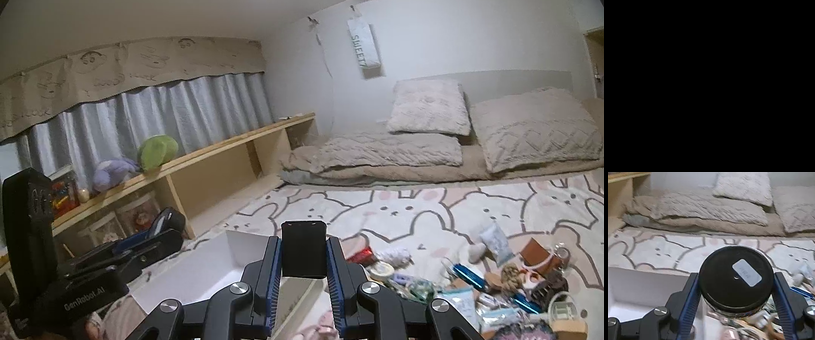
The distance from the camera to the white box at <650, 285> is 43.3 cm.
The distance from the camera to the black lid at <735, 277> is 10.9 cm.
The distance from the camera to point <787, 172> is 119.6 cm.
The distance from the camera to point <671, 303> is 9.2 cm.
